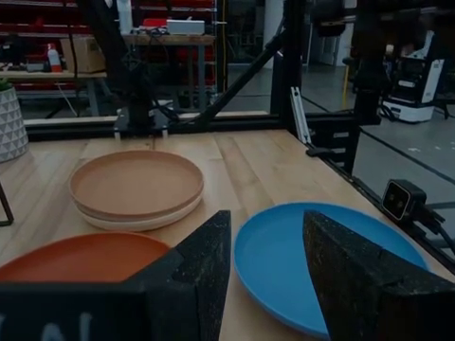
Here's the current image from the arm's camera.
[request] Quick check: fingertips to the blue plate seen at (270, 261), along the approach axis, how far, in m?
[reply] About 0.189 meters along the axis.
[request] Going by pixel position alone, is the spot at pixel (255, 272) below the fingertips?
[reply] Yes.
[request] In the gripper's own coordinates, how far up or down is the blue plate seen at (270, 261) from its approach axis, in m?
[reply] In the gripper frame, the vertical correction needed to align with the blue plate seen at (270, 261) is 0.152 meters down.
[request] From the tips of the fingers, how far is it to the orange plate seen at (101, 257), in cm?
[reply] That's about 28.6 centimeters.
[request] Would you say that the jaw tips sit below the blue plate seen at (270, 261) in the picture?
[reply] No.
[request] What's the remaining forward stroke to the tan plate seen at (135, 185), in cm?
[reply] The tan plate seen at (135, 185) is 36.0 centimeters ahead.
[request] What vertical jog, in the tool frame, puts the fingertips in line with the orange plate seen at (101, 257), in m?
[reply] The up/down offset of the orange plate seen at (101, 257) from the tool axis, in the end effector's frame, is 0.144 meters down.
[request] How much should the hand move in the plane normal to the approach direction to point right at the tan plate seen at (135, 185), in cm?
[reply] In the gripper's frame, pointing the fingers straight at the tan plate seen at (135, 185) calls for a shift of 18.6 centimeters to the left and 13.1 centimeters down.
